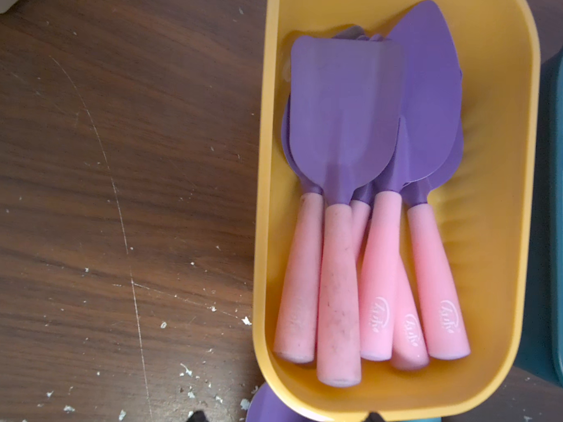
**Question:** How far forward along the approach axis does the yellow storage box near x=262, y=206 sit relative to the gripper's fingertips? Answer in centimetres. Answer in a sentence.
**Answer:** In the gripper's forward direction, the gap from the tips to the yellow storage box near x=262, y=206 measures 7.0 centimetres.

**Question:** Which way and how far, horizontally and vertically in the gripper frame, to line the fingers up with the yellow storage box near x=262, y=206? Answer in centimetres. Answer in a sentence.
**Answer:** The gripper should go 0.9 centimetres to the left and 4.5 centimetres up.

